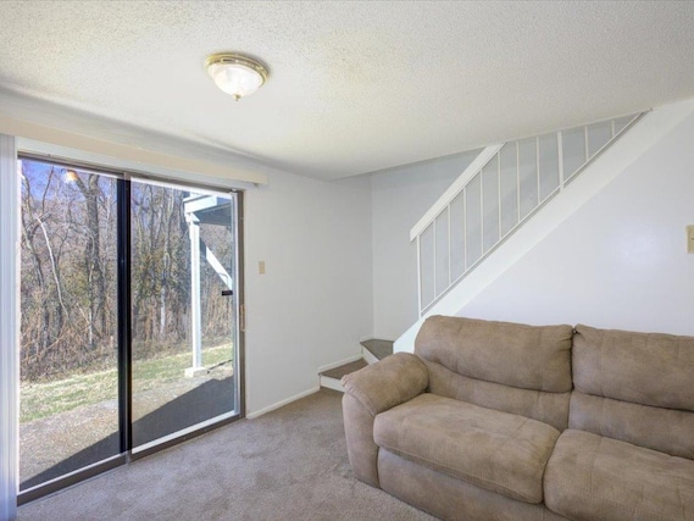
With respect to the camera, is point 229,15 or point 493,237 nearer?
point 229,15

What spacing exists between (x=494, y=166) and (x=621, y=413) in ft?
8.34

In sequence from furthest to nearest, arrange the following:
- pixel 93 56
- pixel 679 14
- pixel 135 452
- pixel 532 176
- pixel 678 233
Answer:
pixel 532 176 > pixel 135 452 > pixel 678 233 > pixel 93 56 > pixel 679 14

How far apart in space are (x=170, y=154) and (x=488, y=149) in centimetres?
238

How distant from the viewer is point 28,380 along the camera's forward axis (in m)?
2.10

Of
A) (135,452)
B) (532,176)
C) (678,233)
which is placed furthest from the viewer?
(532,176)

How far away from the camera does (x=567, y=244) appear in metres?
2.24

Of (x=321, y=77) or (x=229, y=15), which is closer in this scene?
(x=229, y=15)

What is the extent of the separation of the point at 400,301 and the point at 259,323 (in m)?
1.87

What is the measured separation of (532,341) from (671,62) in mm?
1545

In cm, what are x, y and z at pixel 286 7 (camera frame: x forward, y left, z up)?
(122, 21, 89)

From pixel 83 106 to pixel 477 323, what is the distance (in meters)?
2.76

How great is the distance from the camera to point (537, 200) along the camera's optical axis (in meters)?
3.24

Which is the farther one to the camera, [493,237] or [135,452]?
[493,237]

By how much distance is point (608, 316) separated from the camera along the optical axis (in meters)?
2.12

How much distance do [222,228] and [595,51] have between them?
2761mm

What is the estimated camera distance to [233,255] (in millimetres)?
3096

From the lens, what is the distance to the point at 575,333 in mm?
1991

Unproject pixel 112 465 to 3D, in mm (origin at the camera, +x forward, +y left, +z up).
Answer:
(2378, 1569, -1378)

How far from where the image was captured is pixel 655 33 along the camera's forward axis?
134 centimetres

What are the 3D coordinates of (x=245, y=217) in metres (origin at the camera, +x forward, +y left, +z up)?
(3.12, 0.90, 0.38)

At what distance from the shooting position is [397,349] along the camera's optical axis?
9.93 ft

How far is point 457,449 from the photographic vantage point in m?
1.66
